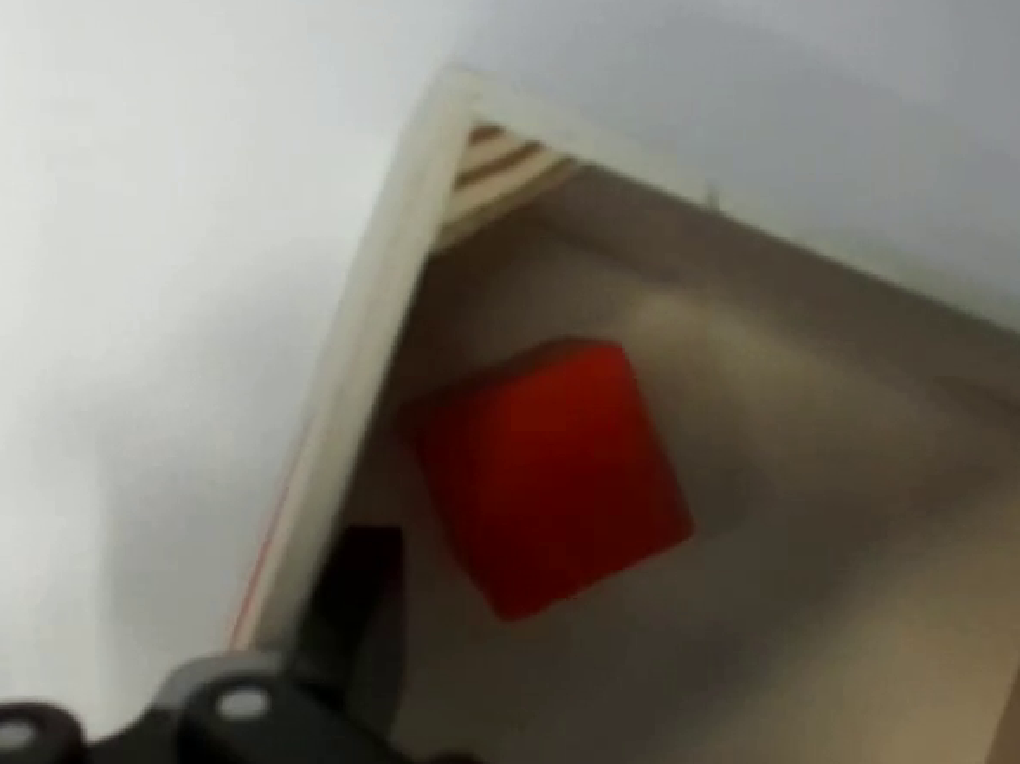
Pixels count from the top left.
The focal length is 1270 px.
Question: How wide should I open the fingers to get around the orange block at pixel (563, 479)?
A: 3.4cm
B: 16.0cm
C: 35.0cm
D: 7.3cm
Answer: A

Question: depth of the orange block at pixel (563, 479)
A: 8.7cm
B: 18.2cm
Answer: B

